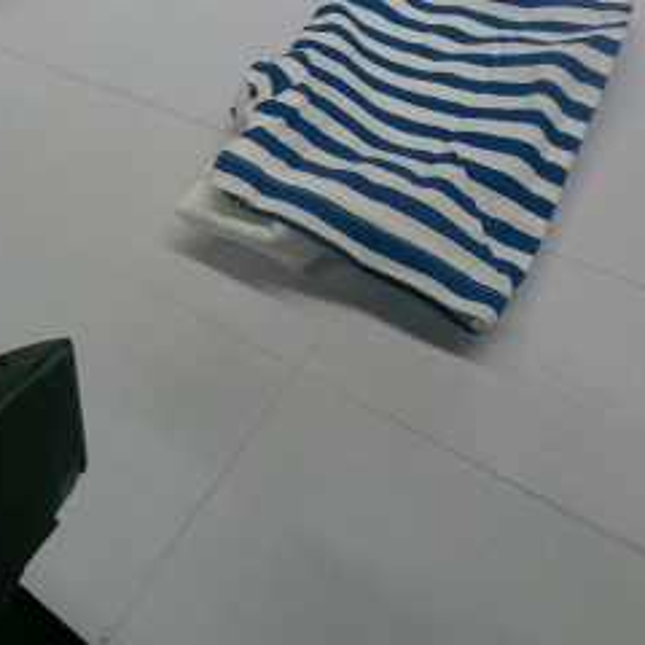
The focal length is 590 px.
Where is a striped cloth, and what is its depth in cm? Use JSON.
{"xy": [391, 167], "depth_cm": 23.1}
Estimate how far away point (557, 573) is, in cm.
16.8
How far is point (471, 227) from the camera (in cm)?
21.7
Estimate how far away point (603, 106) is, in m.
0.271
